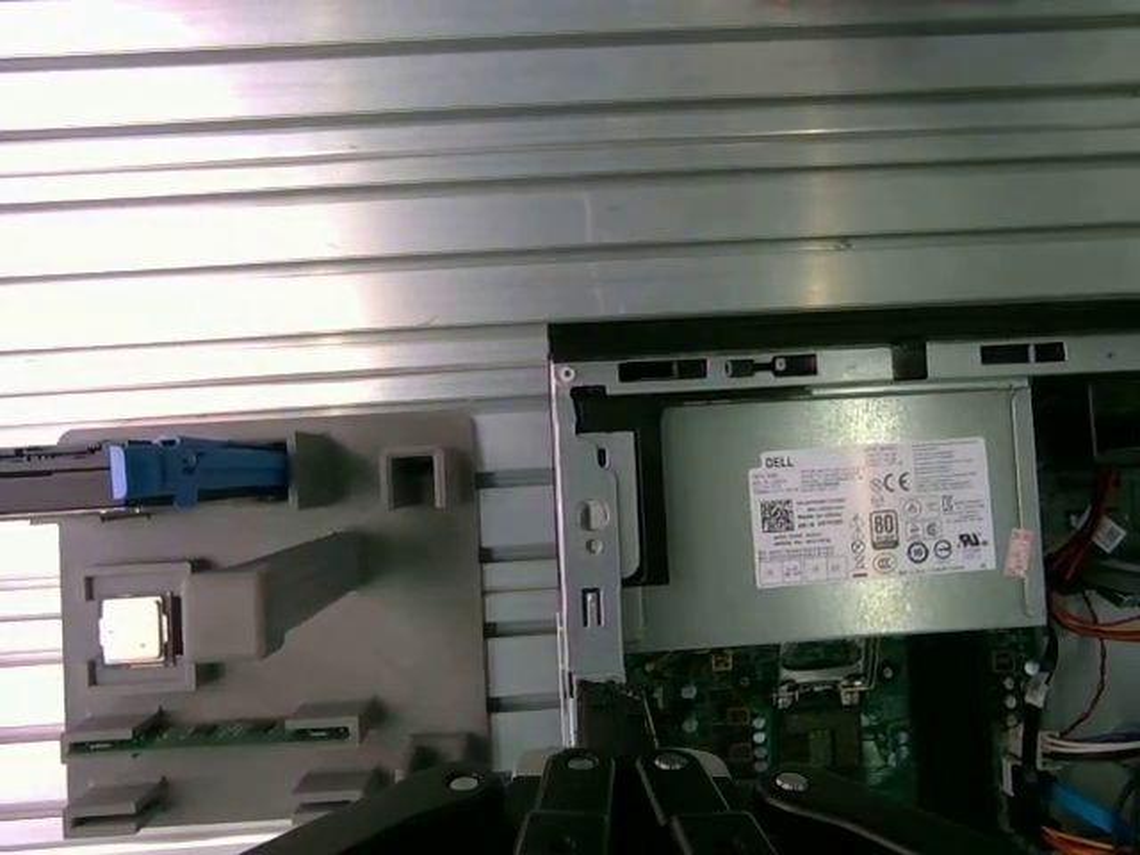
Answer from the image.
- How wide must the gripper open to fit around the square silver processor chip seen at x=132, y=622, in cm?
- Approximately 3 cm.
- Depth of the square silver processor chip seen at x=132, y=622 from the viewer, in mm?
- Approximately 349 mm.
